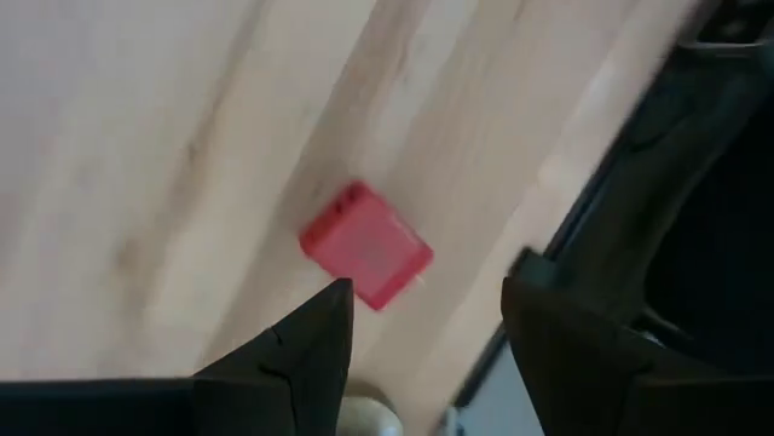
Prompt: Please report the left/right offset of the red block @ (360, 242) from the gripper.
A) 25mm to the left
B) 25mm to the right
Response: A)

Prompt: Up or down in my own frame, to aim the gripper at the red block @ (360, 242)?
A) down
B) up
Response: A)

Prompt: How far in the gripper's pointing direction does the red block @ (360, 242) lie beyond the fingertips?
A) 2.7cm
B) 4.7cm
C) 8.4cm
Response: C)

